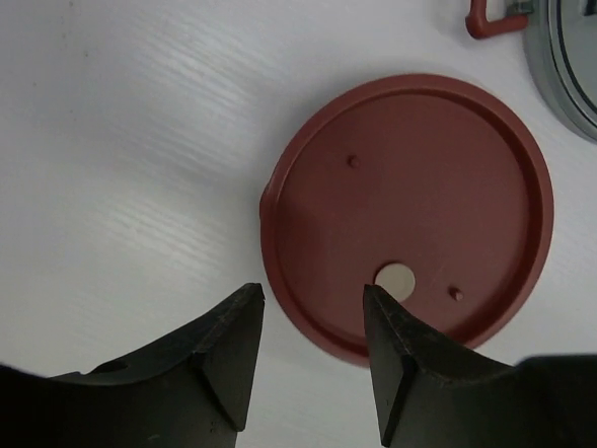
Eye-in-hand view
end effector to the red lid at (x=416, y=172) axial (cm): 6.4
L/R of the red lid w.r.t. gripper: right
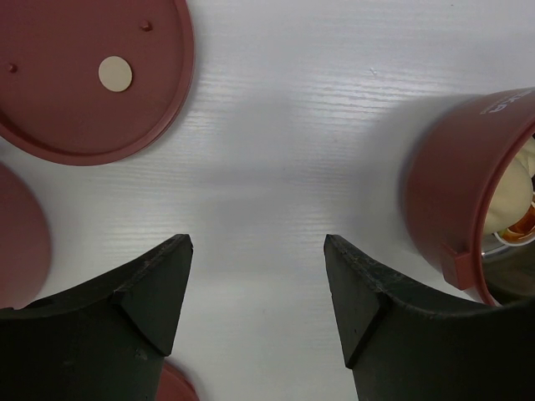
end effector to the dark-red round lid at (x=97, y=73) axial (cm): 11.2
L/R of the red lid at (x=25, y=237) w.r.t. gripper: left
